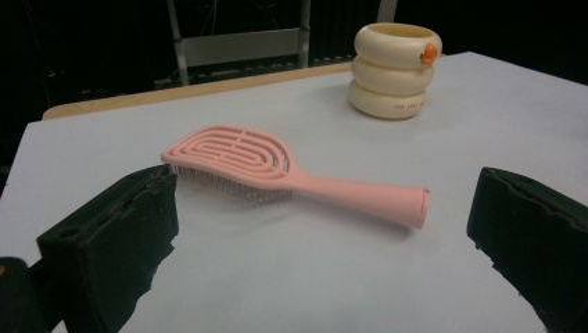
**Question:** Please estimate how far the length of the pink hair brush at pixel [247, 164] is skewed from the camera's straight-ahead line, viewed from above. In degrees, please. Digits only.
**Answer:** 70

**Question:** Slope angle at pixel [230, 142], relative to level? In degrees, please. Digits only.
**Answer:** 5

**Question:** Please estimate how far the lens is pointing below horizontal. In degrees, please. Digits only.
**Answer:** 36

